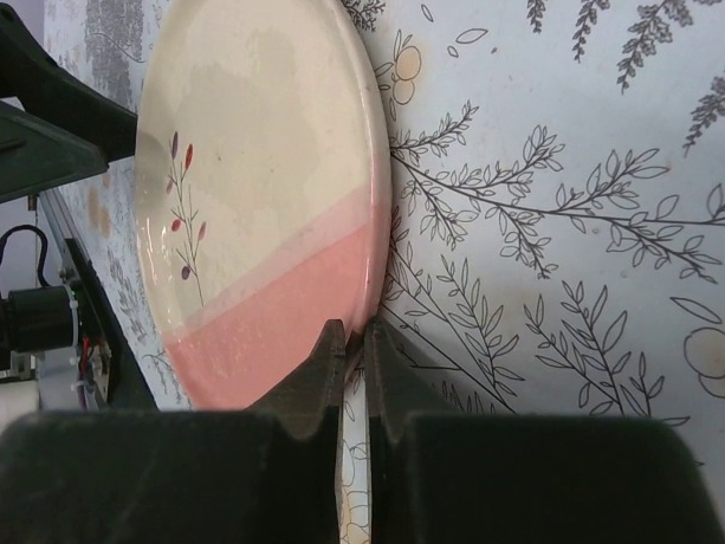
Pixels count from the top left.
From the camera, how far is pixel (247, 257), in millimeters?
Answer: 200mm
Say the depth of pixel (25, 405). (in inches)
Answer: 32.2in
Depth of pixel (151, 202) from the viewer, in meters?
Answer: 0.277m
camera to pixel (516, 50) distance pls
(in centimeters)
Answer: 11.2cm
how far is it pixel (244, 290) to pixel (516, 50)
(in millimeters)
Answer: 144mm
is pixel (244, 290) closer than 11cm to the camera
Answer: no
